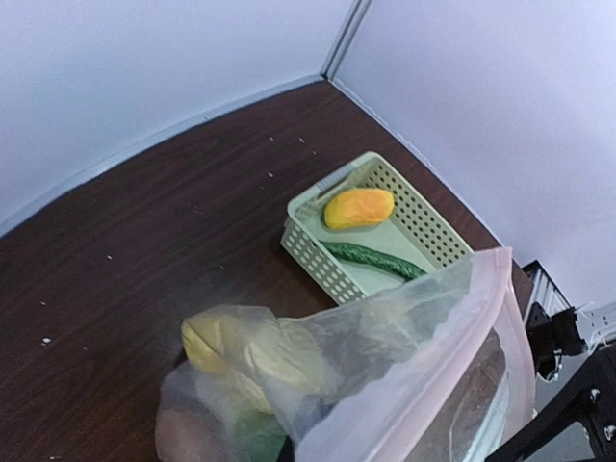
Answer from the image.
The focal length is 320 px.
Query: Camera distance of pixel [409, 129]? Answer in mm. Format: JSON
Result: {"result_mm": 712}
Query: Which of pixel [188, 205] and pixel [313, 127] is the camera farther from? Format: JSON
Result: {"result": "pixel [313, 127]"}
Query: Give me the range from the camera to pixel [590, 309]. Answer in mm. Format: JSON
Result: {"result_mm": 395}
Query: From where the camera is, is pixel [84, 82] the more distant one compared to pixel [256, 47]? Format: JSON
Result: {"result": false}
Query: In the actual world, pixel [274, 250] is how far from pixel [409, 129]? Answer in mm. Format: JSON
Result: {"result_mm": 469}
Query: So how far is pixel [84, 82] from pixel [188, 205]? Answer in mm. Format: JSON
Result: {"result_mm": 234}
